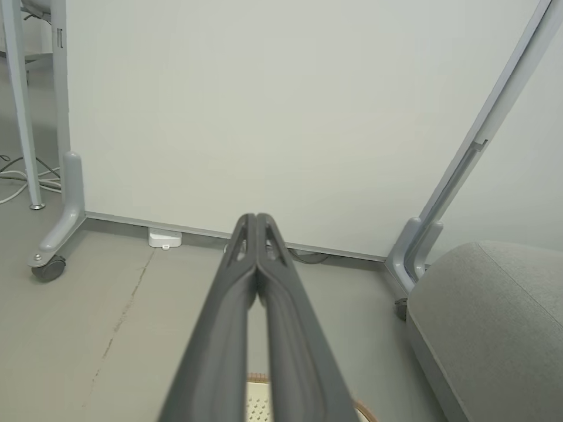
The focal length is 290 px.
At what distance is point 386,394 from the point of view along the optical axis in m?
0.633

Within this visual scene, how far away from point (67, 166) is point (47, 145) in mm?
750

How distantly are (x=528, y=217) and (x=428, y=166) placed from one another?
43.1 centimetres

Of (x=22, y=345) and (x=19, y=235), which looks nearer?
(x=22, y=345)

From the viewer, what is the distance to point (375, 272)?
100.3cm

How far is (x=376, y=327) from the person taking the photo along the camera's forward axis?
0.795 m

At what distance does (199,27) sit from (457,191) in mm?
798

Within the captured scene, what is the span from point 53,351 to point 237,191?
513 millimetres

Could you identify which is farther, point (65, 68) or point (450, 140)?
point (450, 140)

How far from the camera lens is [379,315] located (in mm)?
836

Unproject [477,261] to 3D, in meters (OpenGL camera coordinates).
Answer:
(0.385, -0.100, -0.582)

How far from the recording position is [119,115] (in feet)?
2.056

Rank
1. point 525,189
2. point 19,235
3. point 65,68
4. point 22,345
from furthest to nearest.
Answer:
1. point 525,189
2. point 19,235
3. point 65,68
4. point 22,345

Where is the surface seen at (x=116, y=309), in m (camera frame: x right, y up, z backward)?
(-0.364, -0.218, -0.613)

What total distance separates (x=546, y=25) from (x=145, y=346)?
1119mm

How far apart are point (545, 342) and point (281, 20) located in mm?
716

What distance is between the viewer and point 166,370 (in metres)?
0.538

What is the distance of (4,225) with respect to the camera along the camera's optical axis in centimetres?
71.7

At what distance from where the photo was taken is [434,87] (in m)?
0.681

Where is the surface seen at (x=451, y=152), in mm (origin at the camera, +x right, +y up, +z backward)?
(453, 158, -778)

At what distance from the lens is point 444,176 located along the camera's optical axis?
81.5 cm

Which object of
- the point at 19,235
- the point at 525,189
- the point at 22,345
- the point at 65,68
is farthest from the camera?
the point at 525,189

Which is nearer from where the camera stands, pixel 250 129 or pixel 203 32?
pixel 203 32
